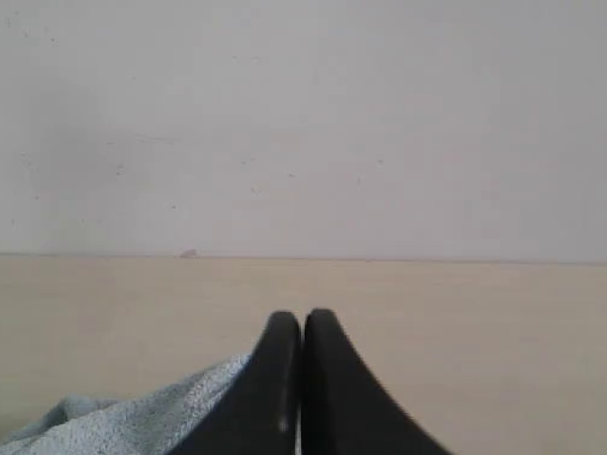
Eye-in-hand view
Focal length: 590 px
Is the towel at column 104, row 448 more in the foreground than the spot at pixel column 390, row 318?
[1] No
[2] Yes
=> [2] Yes
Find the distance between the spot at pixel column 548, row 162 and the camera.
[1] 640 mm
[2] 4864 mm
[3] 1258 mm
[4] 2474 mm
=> [1] 640 mm
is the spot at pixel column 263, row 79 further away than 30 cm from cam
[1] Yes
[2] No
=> [1] Yes
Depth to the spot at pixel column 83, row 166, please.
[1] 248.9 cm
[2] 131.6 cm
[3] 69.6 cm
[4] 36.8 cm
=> [3] 69.6 cm
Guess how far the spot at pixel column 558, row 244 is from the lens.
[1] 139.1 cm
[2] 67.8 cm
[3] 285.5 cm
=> [2] 67.8 cm
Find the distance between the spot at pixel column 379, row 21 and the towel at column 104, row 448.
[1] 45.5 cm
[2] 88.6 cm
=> [1] 45.5 cm
